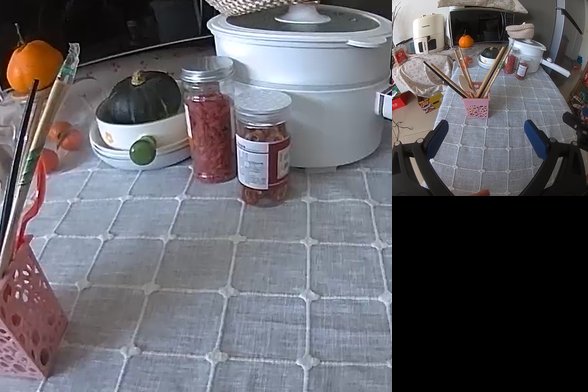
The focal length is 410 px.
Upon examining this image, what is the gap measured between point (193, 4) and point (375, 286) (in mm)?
524

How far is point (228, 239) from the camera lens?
16.45 inches

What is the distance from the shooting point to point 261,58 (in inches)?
16.73

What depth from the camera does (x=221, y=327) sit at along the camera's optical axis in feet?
1.081

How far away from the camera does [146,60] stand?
2.240ft

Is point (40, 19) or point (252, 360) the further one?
point (40, 19)

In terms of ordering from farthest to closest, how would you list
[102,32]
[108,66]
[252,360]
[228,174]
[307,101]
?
[108,66] → [102,32] → [228,174] → [307,101] → [252,360]

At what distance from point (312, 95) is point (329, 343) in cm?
26.2

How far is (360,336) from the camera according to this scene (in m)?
0.299

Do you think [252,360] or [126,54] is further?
[126,54]

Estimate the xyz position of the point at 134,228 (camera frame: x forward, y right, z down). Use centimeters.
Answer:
(45.2, -6.8, 3.5)

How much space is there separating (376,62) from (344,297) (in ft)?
0.875

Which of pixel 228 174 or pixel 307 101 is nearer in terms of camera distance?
pixel 307 101

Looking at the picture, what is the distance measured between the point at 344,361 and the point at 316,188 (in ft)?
0.761

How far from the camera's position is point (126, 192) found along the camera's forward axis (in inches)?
20.17

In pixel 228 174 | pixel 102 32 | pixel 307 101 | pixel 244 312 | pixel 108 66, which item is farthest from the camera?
pixel 108 66

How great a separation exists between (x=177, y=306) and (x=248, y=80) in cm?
25.9

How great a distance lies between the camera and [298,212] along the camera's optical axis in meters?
0.441

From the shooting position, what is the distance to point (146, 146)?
1.543 feet

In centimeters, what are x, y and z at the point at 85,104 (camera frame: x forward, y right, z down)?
(60.8, -16.9, -14.6)

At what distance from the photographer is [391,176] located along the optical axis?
47.6cm

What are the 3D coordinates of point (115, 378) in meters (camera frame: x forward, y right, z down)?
(0.300, -0.067, 0.142)

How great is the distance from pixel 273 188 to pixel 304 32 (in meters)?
0.183
